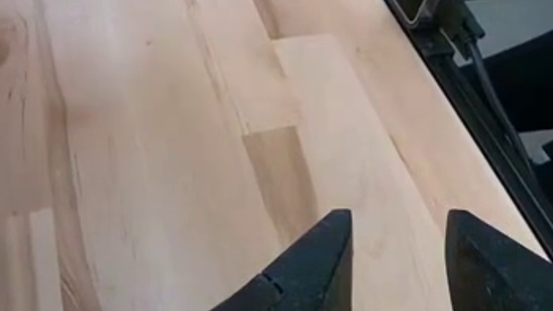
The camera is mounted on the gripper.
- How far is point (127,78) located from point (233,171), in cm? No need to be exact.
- About 9 centimetres.
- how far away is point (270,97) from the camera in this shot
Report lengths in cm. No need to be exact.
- About 30 centimetres.
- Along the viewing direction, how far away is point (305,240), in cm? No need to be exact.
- About 9 centimetres.
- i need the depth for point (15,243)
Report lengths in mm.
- About 241 millimetres.
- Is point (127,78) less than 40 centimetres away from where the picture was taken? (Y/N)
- Y.
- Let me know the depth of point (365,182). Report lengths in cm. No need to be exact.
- About 27 centimetres.
